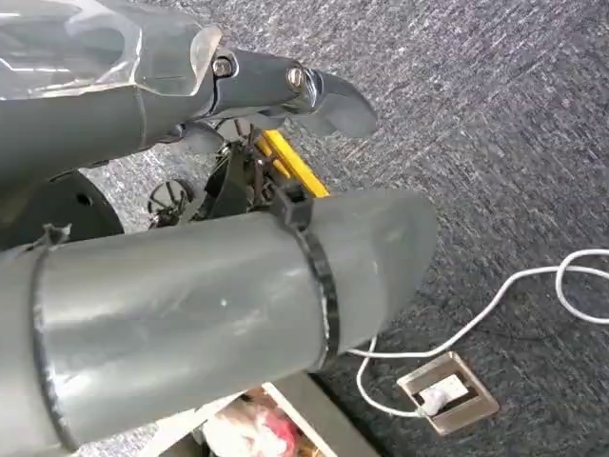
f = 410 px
- the surface at column 579, row 209/the surface at column 462, row 412 closer to camera: The surface at column 579, row 209
- 3D dist the surface at column 399, row 151 to the surface at column 527, row 244: 21.8 cm
- the surface at column 468, row 98 distance from the surface at column 577, row 359: 39.8 cm
- 3D dist the surface at column 556, row 88 to the surface at column 579, row 209: 16.1 cm
- the surface at column 468, row 98 depth (from camera): 56.8 cm
- the surface at column 556, row 88 range from camera: 53.8 cm
